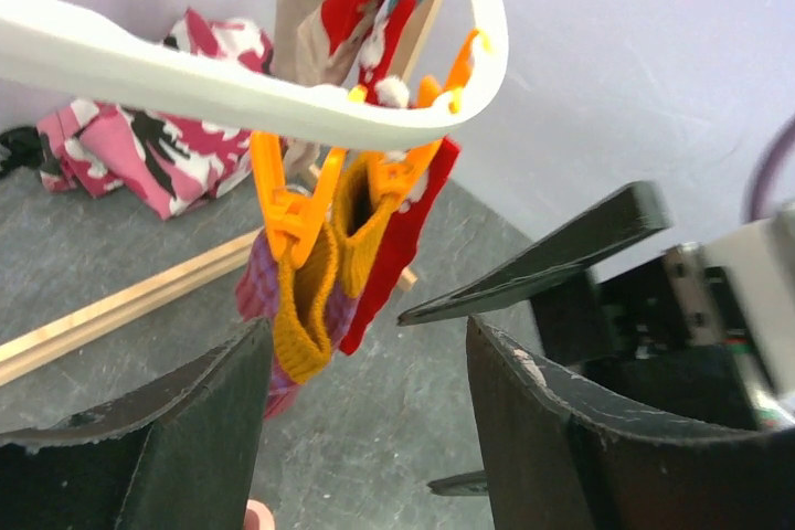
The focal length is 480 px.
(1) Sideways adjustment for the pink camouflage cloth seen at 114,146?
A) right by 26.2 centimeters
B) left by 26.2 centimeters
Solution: B
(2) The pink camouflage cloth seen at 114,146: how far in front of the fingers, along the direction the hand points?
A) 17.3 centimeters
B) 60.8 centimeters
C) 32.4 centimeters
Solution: C
